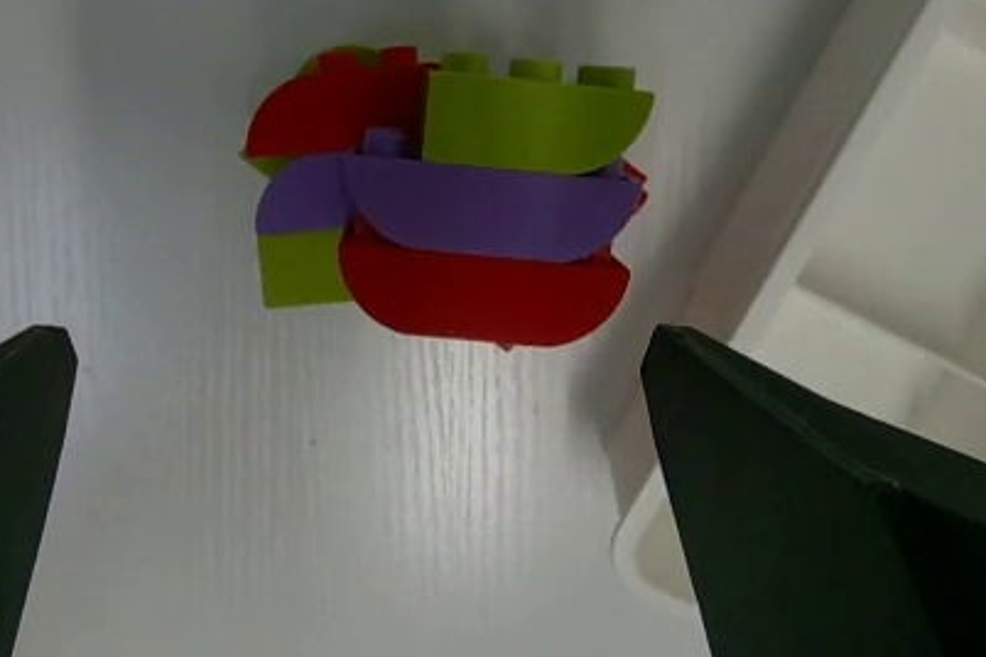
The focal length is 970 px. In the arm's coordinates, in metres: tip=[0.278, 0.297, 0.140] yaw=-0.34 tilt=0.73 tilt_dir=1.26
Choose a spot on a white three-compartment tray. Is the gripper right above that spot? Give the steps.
White three-compartment tray: pixel (925, 253)
Where the gripper would land: (365, 276)
Offset right in the picture ~ 0.170 m
Offset up in the picture ~ -0.010 m (as if seen from straight overhead; perspective puts the point's pixel above the landing spot)
Picture right, in the arm's axes = (cos(yaw), sin(yaw)) = (cos(-0.34), sin(-0.34)) = (0.943, -0.333)
Picture up, in the arm's axes = (-sin(yaw), cos(yaw)) = (0.333, 0.943)
Move = offset right * picture right + offset up * picture up = 0.170 * (0.943, -0.333) + (-0.010) * (0.333, 0.943) = (0.157, -0.066) m
New position = tip + move = (0.278, 0.297) + (0.157, -0.066) = (0.435, 0.231) m
Distance to move = sqrt(0.157**2 + (-0.066)**2) = 0.170 m
Lined up (within 0.02 m)? 0.170 >= 0.02, so no
